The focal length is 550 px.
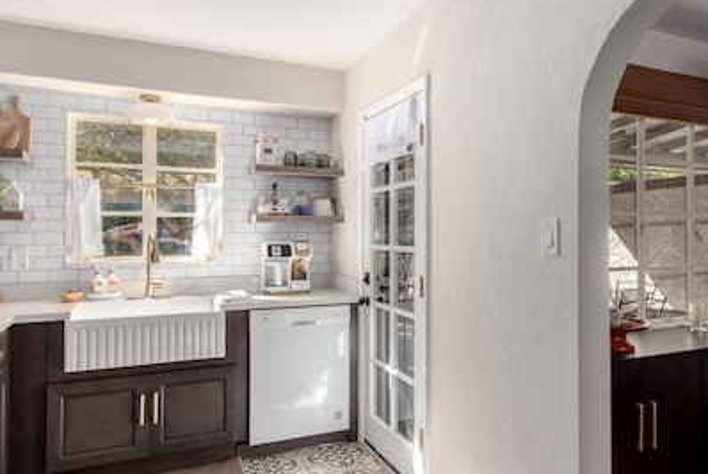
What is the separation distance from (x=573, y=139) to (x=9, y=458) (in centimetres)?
305

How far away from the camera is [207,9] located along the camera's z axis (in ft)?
9.43

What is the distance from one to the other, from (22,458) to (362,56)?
9.45 ft

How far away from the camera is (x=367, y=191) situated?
345 cm

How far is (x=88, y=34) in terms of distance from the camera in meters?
3.29

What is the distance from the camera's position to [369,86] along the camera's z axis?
3377 mm

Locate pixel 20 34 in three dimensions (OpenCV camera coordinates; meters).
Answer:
(-1.80, -1.10, 3.17)

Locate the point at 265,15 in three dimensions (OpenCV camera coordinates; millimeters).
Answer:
(-449, -1167, 2916)

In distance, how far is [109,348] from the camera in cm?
303

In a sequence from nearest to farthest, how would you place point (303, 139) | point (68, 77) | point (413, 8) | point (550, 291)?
1. point (550, 291)
2. point (413, 8)
3. point (68, 77)
4. point (303, 139)

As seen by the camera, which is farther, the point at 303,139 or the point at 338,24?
the point at 303,139

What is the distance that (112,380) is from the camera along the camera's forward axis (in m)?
3.08

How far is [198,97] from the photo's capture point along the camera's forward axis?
11.6ft

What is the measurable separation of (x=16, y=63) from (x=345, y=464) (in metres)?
2.87

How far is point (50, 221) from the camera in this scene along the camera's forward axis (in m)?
3.55

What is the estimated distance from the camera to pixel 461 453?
2.36 meters

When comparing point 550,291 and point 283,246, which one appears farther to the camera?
point 283,246

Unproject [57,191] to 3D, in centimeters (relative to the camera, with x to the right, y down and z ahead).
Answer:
(-179, -28, 356)

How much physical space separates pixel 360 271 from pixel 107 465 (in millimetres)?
1744

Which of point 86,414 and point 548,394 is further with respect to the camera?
point 86,414

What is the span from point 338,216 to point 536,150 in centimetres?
214

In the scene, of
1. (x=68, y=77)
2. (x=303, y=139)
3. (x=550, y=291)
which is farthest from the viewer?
(x=303, y=139)

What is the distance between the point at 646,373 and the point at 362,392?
1.79m
